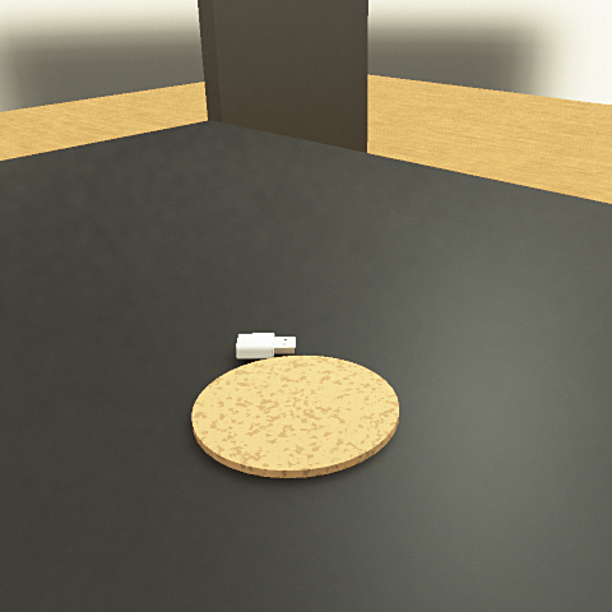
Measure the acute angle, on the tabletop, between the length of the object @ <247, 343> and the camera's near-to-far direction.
around 88°
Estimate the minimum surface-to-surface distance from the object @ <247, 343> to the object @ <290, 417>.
around 0.4 cm
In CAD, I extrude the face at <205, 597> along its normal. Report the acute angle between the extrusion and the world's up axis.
around 0°
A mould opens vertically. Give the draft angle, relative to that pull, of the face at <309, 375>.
around 90°
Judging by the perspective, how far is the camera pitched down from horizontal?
around 25°
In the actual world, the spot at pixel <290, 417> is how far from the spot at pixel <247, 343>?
around 7.2 cm
